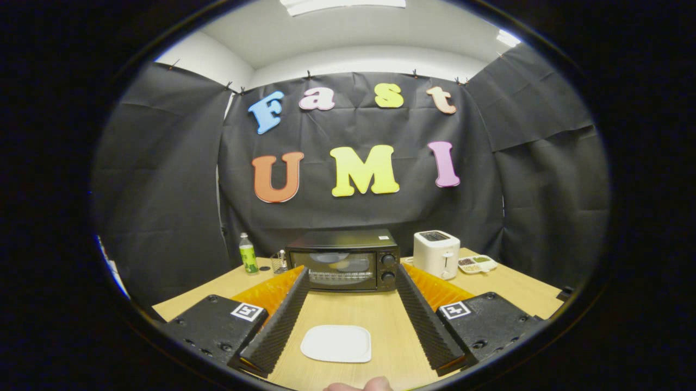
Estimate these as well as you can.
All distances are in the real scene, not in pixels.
Quick check: how far is point [345, 117] from point [336, 182]? Roughly is fine.
roughly 46 centimetres
Let me know the depth of the table at [380, 317]. Roughly is fine.
36 centimetres or so.
Looking at this photo, is point [426, 326] or point [317, 286] farther from where the picture was taken?
It's point [317, 286].
What's the depth to point [216, 162]? Roughly is fine.
Depth: 82 centimetres.
How far is point [215, 247] from where the picture was taken? Roughly is fine.
About 76 centimetres from the camera.
